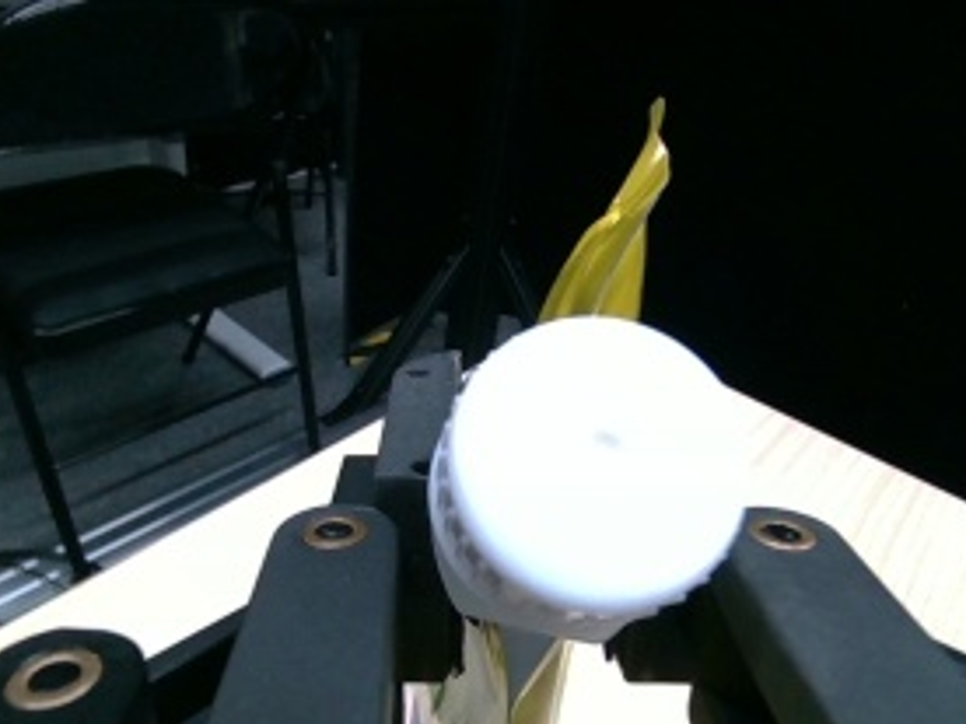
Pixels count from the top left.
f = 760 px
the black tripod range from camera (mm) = 1471
